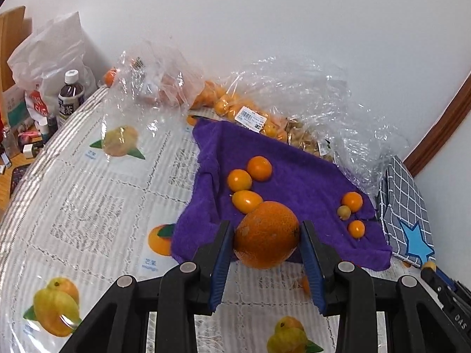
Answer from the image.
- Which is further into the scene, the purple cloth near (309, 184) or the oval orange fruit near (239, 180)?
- The purple cloth is the farther one.
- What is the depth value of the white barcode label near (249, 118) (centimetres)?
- Maybe 43.4 centimetres.
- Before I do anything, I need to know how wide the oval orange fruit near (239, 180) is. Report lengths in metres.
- 0.034 metres wide.
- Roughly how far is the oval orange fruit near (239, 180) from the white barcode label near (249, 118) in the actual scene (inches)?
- Best guess: 7.3 inches.
